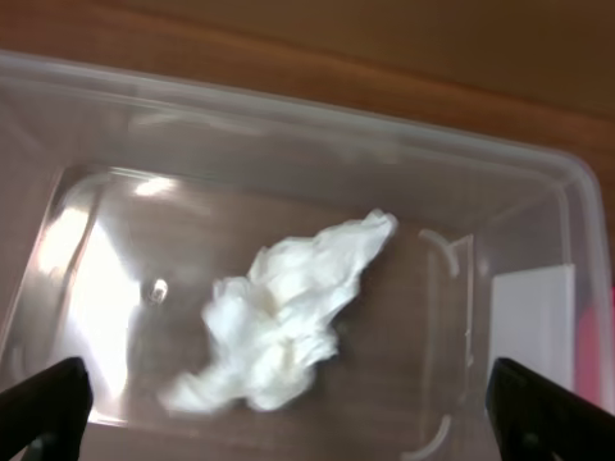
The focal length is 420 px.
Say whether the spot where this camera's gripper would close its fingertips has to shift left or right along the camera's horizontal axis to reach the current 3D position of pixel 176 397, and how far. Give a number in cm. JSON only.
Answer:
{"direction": "left", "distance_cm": 7.4}

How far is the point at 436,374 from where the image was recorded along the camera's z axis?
265mm

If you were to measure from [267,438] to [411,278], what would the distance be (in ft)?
0.443

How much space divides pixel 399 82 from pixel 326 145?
128 mm

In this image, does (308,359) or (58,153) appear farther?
(58,153)

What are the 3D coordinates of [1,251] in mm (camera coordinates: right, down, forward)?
(-175, 12, 230)

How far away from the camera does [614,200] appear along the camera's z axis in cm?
30.8

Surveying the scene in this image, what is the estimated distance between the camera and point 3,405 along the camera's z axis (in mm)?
68

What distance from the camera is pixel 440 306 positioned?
0.276 m

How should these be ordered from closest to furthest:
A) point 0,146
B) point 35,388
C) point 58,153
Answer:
point 35,388, point 0,146, point 58,153

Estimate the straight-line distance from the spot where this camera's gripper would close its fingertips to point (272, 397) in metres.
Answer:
0.134

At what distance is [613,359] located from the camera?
0.179 meters

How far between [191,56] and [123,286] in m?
0.171

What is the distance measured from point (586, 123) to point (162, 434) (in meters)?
0.369

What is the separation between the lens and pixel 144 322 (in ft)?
0.834

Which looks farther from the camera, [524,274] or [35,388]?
[524,274]

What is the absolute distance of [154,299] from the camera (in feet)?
0.847

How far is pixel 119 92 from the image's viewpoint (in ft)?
0.650

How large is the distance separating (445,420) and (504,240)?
0.118m

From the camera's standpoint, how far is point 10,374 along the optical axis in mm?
237

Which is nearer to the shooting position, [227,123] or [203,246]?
[227,123]

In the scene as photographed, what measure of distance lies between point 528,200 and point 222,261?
18.4cm

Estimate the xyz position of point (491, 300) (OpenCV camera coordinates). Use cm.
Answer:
(11.7, 4.5, 26.9)

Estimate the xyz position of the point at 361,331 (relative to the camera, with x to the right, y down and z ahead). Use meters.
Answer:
(0.035, 0.064, 0.267)

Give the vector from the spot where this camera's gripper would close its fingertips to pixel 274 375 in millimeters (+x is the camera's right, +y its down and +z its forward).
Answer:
(-12, 40, 117)

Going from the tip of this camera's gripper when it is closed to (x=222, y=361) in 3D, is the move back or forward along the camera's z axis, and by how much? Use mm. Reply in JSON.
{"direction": "forward", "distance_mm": 114}

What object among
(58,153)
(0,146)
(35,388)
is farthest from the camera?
(58,153)
